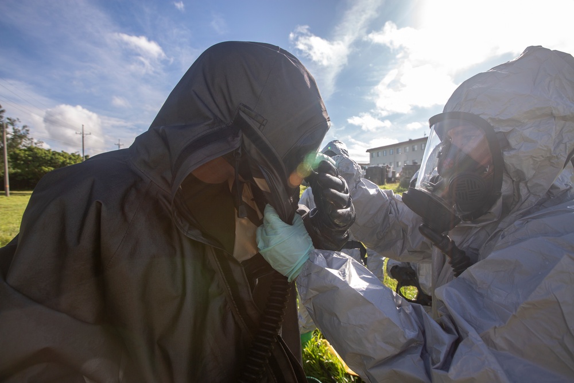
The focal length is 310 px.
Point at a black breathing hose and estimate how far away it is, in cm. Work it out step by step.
Position in the image: (448, 249)
Edges: (421, 224), (467, 268)
Apparent size = √((467 − 421)² + (268 − 224)²) = 64 px
Real size ≈ 9.8 cm
Depth = focal length × real size / apparent size = 310 × 9.8 / 64 = 47.5 cm
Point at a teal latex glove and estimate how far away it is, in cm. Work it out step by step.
Position in the image: (283, 243)
Edges: (265, 206), (298, 274)
Apparent size = √((298 − 265)² + (274 − 206)²) = 76 px
Real size ≈ 10.4 cm
Depth = focal length × real size / apparent size = 310 × 10.4 / 76 = 42.4 cm
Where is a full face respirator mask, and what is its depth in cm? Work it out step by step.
Position in the image: (456, 178)
Edges: (455, 276), (470, 113)
Apparent size = √((470 − 455)² + (276 − 113)²) = 164 px
Real size ≈ 26.7 cm
Depth = focal length × real size / apparent size = 310 × 26.7 / 164 = 50.5 cm
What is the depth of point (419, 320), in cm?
40.1
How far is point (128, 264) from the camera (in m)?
0.358
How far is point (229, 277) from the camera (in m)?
0.411
